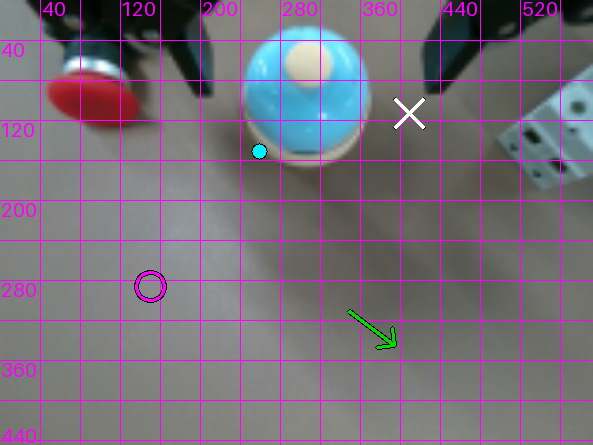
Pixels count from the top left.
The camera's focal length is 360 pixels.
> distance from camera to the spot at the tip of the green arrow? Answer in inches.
The depth is 6.7 in.
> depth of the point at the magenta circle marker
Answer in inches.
Roughly 6.8 in from the viewpoint.
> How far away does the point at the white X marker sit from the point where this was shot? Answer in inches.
Roughly 7.4 in.
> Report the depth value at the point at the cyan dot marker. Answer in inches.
Its depth is about 7.3 in.
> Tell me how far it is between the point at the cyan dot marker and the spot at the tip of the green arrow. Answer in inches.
Somewhere around 4.6 in.
